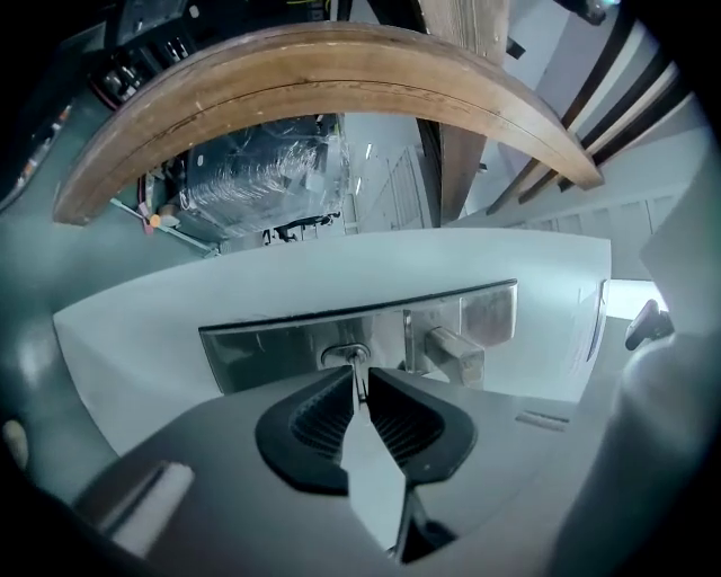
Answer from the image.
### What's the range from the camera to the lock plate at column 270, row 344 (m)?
Maybe 0.12 m.

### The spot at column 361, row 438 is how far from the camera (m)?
The depth is 0.15 m.

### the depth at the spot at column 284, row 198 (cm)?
The spot at column 284, row 198 sits about 73 cm away.

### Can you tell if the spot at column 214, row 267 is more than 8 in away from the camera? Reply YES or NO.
NO.

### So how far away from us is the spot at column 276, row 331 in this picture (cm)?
12 cm from the camera.

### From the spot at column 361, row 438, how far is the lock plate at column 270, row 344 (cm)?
Just about 14 cm.

